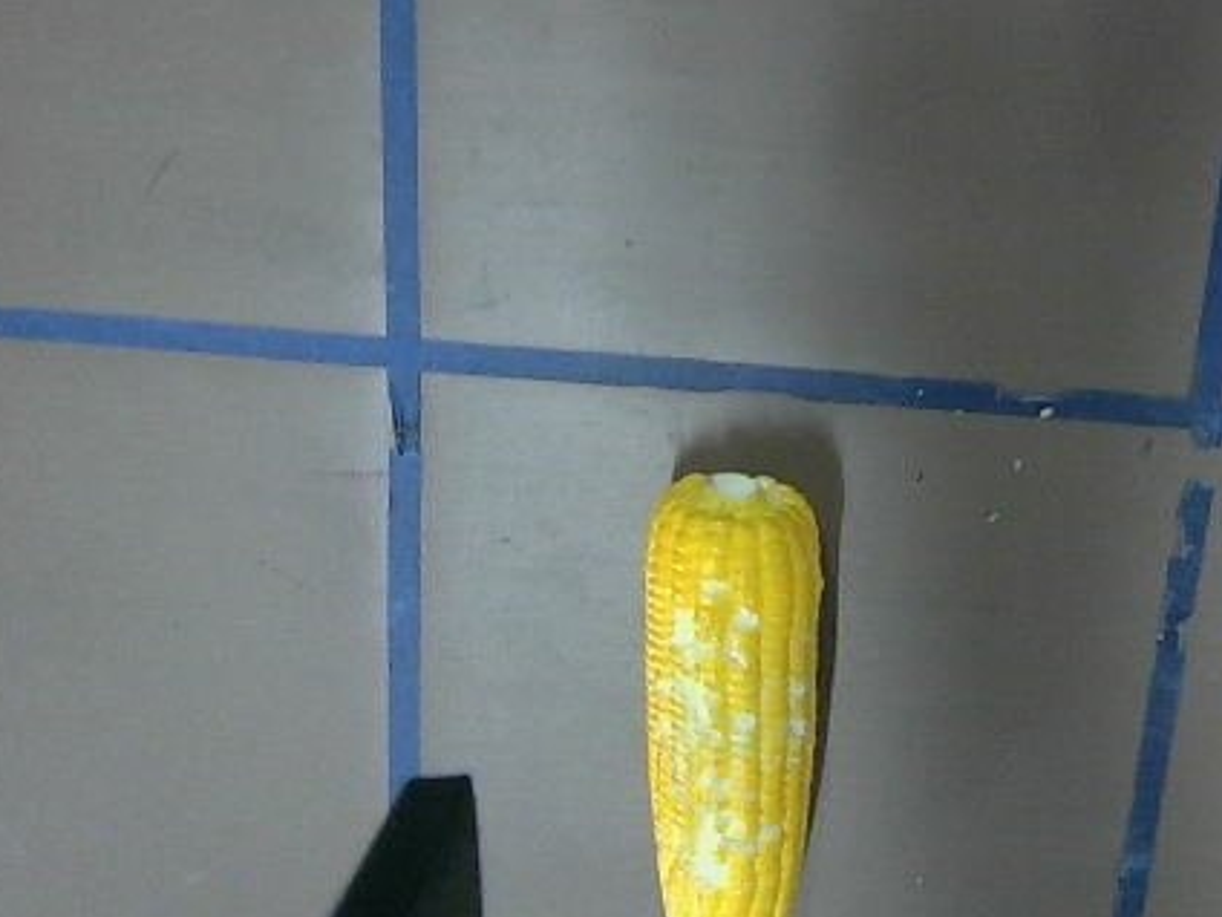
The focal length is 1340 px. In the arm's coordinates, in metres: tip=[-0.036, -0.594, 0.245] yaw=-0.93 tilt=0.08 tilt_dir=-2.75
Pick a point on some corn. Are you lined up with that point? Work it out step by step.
Corn: at (736, 555)
Going straight down, the gripper lands at: (835, 360)
Gap right in the picture ≈ -0.027 m
Gap up in the picture ≈ -0.043 m
Picture right, in the arm's axes = (cos(yaw), sin(yaw)) = (cos(-0.93), sin(-0.93)) = (0.598, -0.802)
Picture up, in the arm's axes = (-sin(yaw), cos(yaw)) = (0.802, 0.598)
Move = gap right · picture right + gap up · picture up = -0.027 · (0.598, -0.802) + (-0.043) · (0.802, 0.598) = (-0.051, -0.004) m
Goal = tip + move = (-0.036, -0.594) + (-0.051, -0.004) = (-0.087, -0.598) m
Length of the move = √((-0.051)² + (-0.004)²) = 0.051 m
Lined up (within 0.02 m)? 0.051 ≥ 0.02, so no
